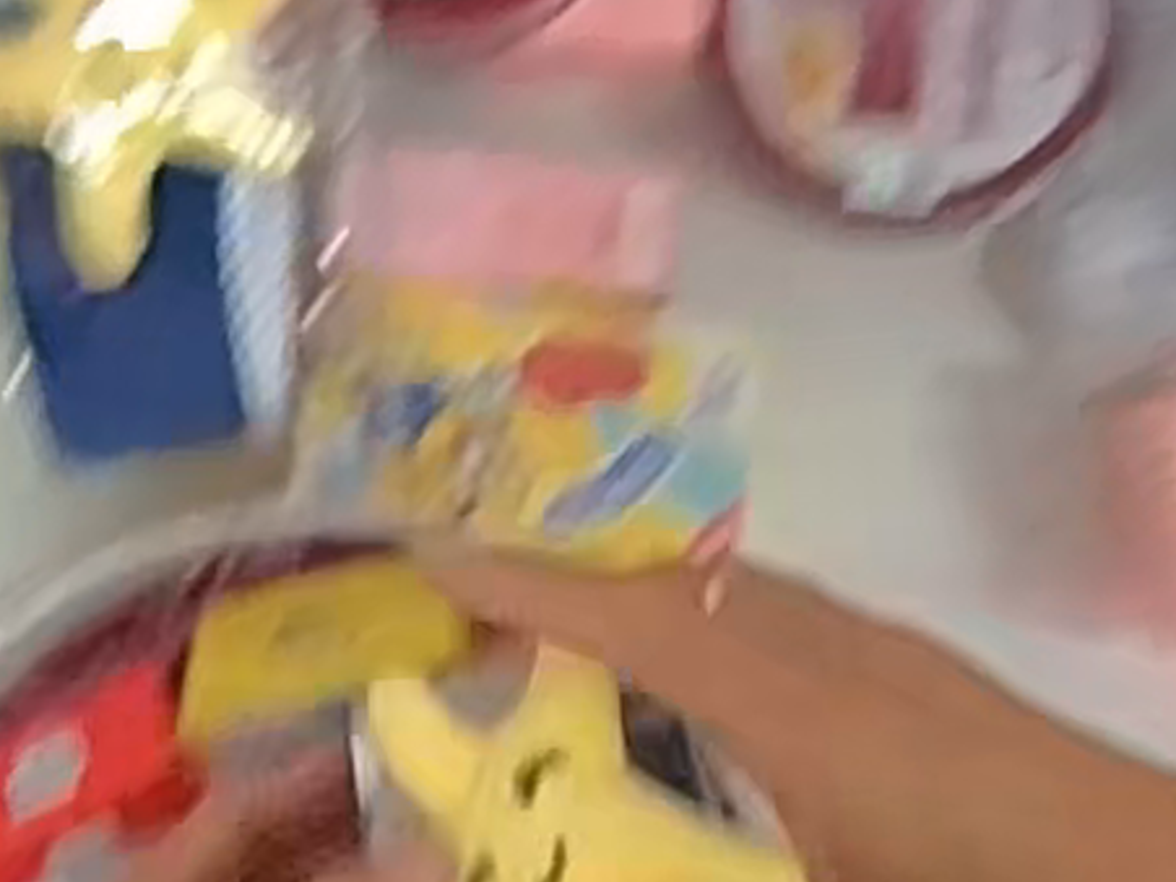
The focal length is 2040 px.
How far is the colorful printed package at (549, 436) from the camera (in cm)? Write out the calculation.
Edges: (307, 373), (747, 456)
Physical span ≈ 12.7 cm
Span in pixels = √((747 - 307)² + (456 - 373)²) = 448 px
Depth = focal length · physical span / span in pixels = 2040 · 12.7 / 448 = 57.8 cm
